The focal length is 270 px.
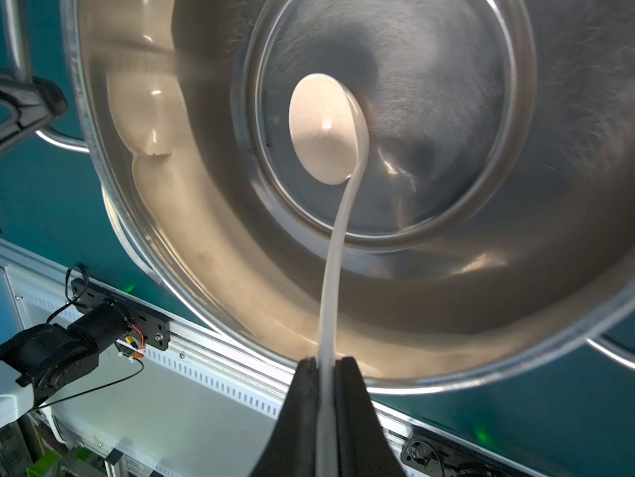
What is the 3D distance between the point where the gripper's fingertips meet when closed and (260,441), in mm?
514

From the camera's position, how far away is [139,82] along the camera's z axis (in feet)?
0.531

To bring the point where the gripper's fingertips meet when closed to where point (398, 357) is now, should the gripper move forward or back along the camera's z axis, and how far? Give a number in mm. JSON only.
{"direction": "forward", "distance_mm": 62}

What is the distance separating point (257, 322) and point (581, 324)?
15.9 cm

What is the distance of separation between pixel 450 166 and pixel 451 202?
0.110 feet

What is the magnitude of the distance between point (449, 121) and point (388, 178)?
7.0 centimetres

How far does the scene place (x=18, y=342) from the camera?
0.368 meters

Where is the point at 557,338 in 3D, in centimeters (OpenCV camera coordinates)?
(10.2, 3.9, 11.4)

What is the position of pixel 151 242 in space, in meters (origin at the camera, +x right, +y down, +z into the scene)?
(-0.098, 0.002, 0.158)

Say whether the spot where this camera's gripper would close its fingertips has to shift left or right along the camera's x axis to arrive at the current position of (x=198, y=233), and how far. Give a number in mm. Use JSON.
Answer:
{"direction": "left", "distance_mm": 83}

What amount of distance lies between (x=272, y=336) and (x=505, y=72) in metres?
0.264

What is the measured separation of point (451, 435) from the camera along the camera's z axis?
374mm

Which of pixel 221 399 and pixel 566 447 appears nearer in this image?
pixel 566 447

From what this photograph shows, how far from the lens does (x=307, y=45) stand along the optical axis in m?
0.245

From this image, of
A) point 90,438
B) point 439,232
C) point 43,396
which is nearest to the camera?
point 439,232

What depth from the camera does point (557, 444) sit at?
13.07 inches

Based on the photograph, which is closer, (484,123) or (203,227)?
(203,227)

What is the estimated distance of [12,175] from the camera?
43.3cm

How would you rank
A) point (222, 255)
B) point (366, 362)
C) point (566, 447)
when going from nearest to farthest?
point (366, 362) < point (222, 255) < point (566, 447)

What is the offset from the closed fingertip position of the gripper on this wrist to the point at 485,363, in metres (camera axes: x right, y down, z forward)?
(0.080, 0.008, 0.033)

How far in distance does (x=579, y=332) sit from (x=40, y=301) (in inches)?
31.75

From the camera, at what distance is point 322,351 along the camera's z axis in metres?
0.088

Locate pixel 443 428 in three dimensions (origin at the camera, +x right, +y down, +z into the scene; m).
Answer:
(0.173, 0.243, 0.374)

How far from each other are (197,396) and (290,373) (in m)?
0.219

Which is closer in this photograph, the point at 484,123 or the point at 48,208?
the point at 484,123

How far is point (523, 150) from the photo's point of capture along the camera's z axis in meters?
0.234

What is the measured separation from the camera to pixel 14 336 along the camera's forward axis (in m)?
0.373
